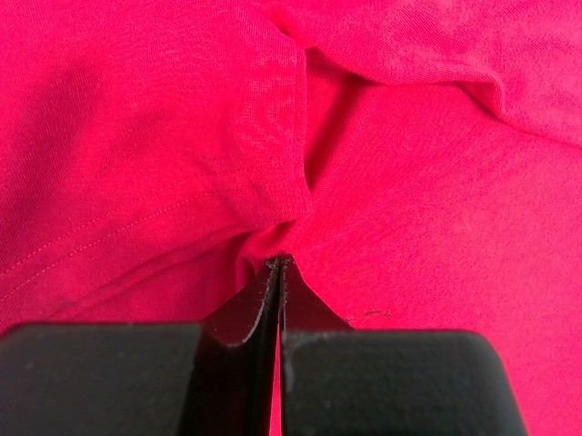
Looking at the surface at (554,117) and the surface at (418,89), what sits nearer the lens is the surface at (418,89).
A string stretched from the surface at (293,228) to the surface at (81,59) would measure 9 cm.
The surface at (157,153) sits 12 cm from the camera.
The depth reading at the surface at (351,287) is 16 cm.
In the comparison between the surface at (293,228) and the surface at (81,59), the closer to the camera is the surface at (81,59).
